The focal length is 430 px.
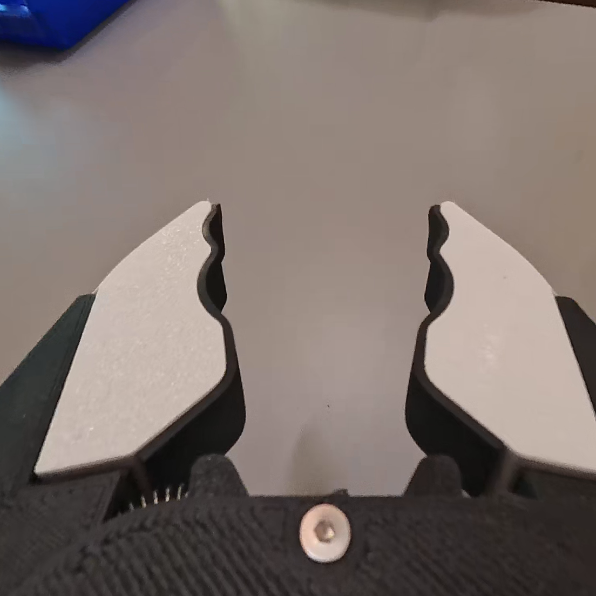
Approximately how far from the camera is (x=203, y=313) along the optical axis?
88 millimetres

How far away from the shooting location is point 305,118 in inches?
13.17

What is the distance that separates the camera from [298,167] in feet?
1.016

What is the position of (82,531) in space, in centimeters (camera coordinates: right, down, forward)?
(-2.6, 2.8, 6.1)

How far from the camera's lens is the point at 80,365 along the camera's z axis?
0.080 metres

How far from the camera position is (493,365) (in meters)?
0.076

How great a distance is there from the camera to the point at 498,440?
2.60 inches

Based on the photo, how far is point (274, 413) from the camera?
232 mm

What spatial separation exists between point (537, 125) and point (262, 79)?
0.773 ft

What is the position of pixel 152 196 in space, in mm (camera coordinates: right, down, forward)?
(-108, -79, 326)

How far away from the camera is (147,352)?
81 millimetres

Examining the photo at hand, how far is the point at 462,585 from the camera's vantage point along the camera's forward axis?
0.050 metres

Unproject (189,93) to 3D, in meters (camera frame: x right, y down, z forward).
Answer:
(-0.099, -0.192, 0.383)
